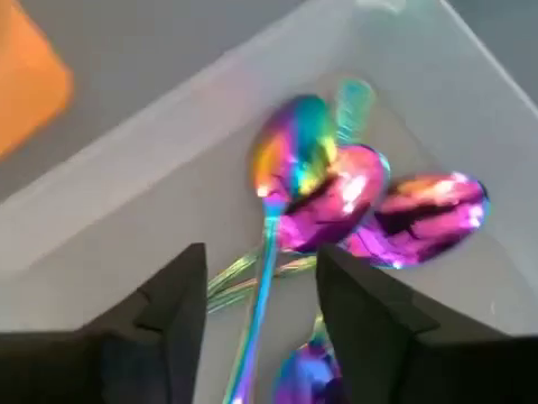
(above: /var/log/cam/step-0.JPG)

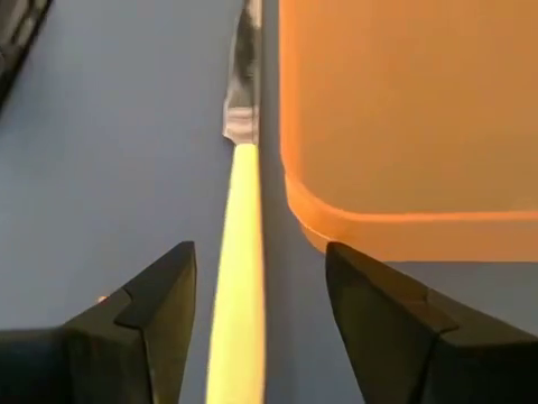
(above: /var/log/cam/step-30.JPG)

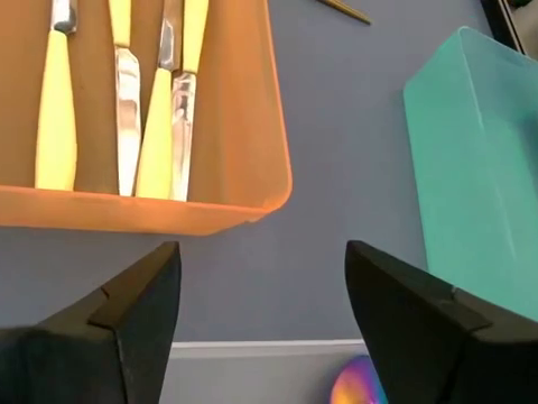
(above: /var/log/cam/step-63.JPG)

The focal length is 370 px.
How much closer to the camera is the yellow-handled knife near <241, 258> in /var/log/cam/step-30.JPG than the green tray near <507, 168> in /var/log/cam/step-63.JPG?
22.9 cm.
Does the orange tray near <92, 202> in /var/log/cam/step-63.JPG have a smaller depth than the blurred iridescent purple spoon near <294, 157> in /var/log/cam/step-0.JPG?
Yes.
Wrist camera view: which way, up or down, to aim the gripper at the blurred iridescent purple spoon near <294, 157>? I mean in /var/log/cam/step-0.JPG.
Up.
